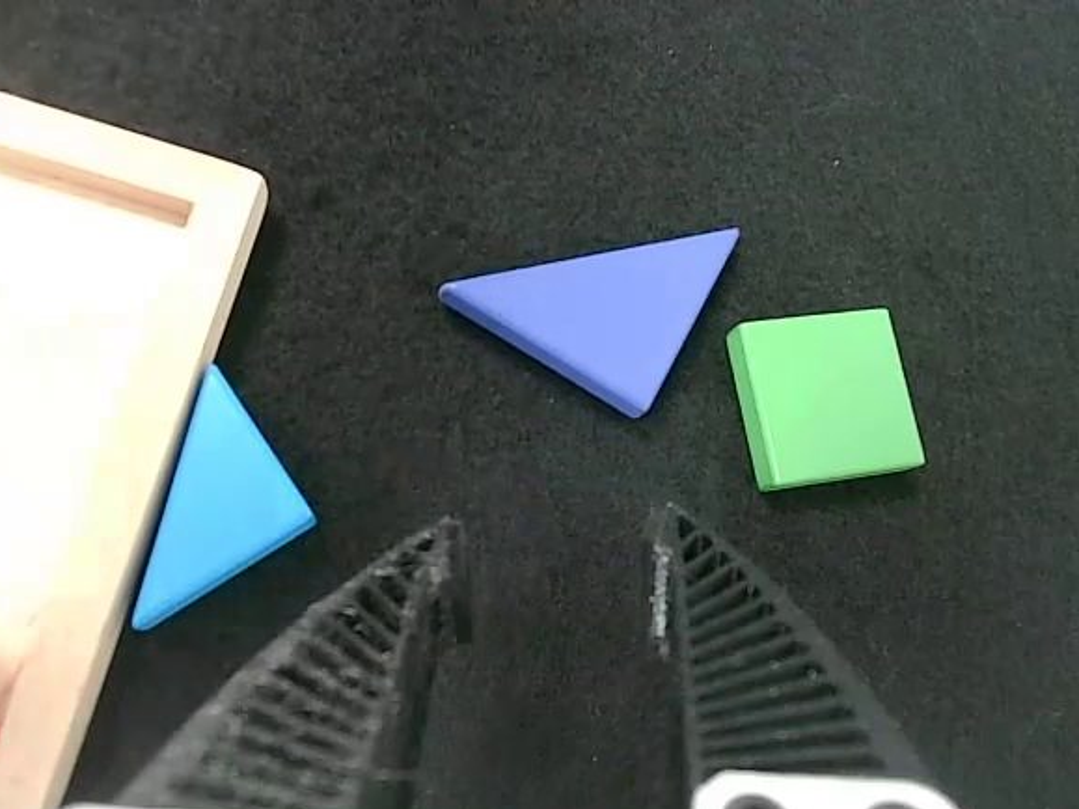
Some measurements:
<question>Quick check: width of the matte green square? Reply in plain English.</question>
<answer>Measured across, the matte green square comes to 36 millimetres.</answer>
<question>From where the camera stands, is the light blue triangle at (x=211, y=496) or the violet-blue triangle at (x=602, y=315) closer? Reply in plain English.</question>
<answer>Looking at the light blue triangle at (x=211, y=496) and the violet-blue triangle at (x=602, y=315), the camera sits closer to the light blue triangle.</answer>
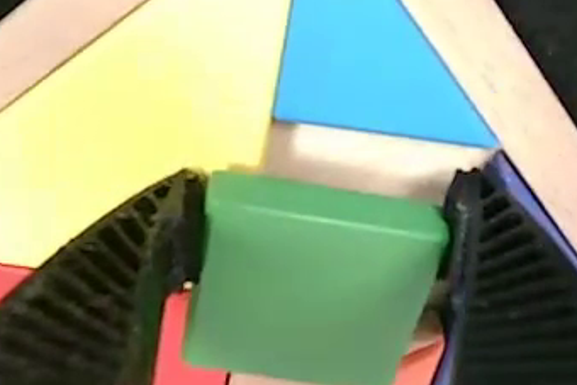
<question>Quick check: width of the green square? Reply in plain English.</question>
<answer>Measured across, the green square comes to 37 millimetres.</answer>
